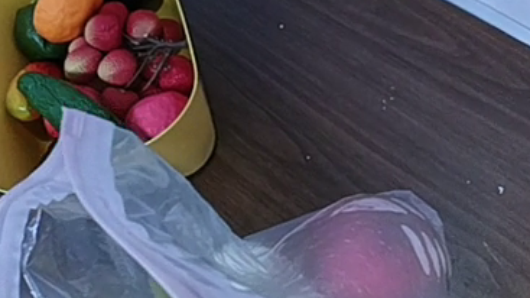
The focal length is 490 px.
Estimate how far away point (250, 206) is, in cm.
43.7
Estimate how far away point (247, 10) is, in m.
0.542
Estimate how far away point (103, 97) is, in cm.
44.7
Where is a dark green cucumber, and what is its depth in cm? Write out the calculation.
Pixel: (51, 94)
Edges: (52, 125), (77, 89)
Apparent size = √((77 − 52)² + (125 − 89)²) = 44 px
Physical size ≈ 3.8 cm
Depth = focal length × physical size / apparent size = 490 × 3.8 / 44 = 42.3 cm
